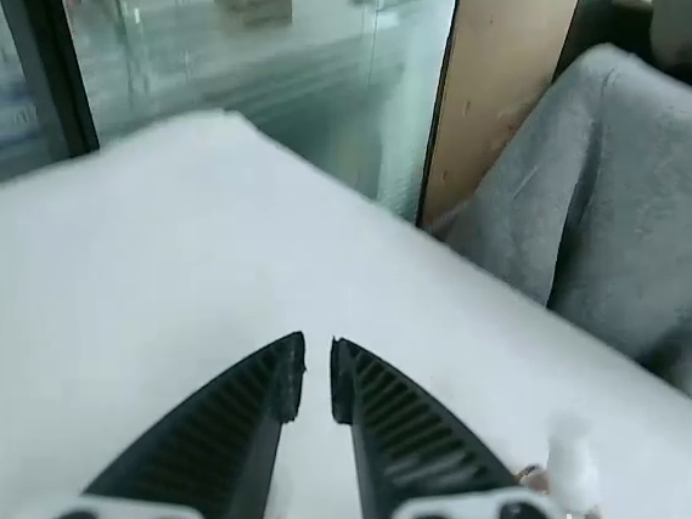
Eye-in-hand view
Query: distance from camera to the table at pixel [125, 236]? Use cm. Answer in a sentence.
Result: That's 48.1 centimetres.
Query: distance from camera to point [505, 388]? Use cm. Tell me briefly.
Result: Estimated at 40.0 centimetres.
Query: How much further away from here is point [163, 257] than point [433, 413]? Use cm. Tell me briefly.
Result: Around 36.8 centimetres, I think.
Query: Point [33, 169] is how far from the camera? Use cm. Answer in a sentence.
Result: It's 59.0 centimetres away.
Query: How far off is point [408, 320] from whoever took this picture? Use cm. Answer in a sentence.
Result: That's 43.8 centimetres.
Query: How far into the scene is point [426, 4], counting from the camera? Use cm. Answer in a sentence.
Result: I'd estimate 94.5 centimetres.
